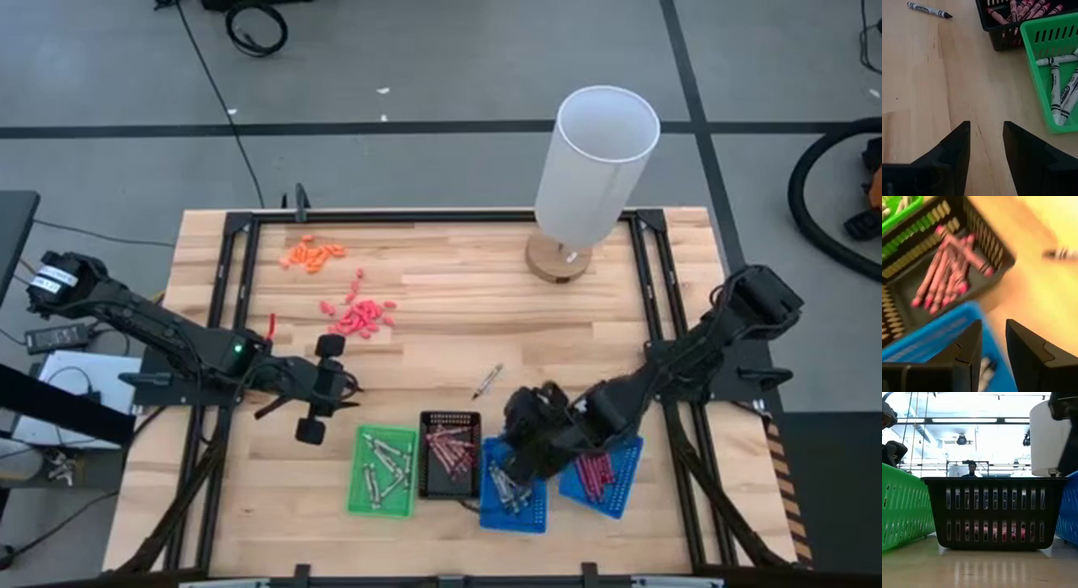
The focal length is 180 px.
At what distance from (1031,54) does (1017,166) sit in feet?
0.349

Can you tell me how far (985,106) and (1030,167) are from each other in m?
0.134

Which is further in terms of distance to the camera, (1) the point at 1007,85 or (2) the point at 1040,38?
(1) the point at 1007,85

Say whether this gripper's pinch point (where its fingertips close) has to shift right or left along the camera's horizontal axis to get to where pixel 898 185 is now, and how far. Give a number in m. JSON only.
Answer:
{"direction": "left", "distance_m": 0.022}

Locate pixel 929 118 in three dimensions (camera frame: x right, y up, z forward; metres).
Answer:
(-0.060, -0.024, 0.204)

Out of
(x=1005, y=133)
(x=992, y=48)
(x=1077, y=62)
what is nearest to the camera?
(x=1005, y=133)

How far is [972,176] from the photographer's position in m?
0.171

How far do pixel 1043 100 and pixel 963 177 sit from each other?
0.088 metres

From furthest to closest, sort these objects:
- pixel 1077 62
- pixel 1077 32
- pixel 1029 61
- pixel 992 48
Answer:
pixel 992 48 > pixel 1077 62 > pixel 1077 32 > pixel 1029 61

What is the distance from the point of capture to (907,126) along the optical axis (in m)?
0.202

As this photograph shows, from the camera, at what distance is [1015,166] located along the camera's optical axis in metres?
0.086

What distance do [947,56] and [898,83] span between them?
0.076 m

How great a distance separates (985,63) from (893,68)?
5.16 inches

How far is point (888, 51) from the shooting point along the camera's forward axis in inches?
10.24

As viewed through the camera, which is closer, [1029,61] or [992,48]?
[1029,61]

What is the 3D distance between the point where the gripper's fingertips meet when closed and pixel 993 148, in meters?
0.078

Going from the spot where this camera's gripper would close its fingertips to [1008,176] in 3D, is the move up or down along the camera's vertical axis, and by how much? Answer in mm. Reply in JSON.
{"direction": "down", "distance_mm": 55}

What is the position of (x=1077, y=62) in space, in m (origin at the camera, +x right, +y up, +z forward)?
(0.115, 0.042, 0.212)

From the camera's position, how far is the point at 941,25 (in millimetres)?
273

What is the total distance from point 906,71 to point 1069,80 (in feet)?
0.674

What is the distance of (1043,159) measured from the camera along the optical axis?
0.063 metres

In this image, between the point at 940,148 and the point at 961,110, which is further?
the point at 961,110

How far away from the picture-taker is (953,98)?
0.212 meters

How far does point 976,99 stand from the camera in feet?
0.683

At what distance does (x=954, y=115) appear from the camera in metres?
0.202

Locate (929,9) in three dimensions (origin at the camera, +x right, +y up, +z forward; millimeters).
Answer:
(-82, 144, 284)

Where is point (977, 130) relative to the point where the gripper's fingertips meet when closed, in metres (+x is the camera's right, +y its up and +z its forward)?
(-0.009, -0.016, 0.081)
